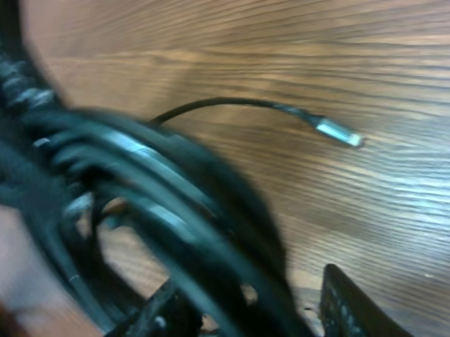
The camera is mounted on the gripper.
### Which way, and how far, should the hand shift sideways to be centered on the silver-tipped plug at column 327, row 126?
Roughly 0.041 metres to the right for the silver-tipped plug at column 327, row 126.

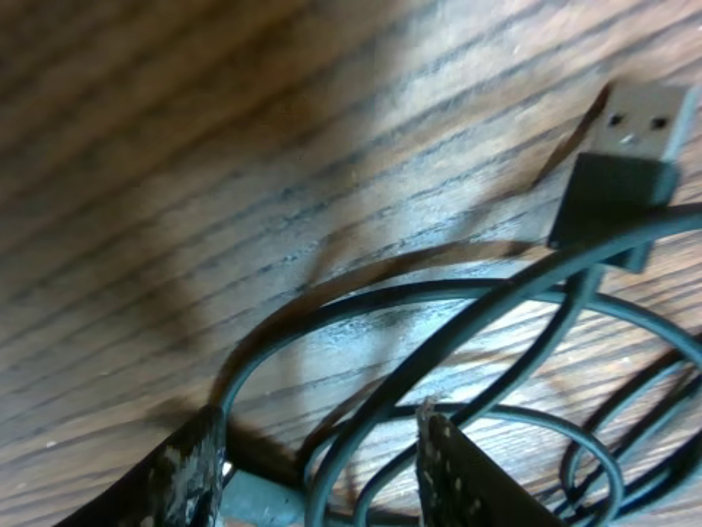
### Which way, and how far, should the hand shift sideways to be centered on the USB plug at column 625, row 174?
Roughly 0.053 metres to the right for the USB plug at column 625, row 174.

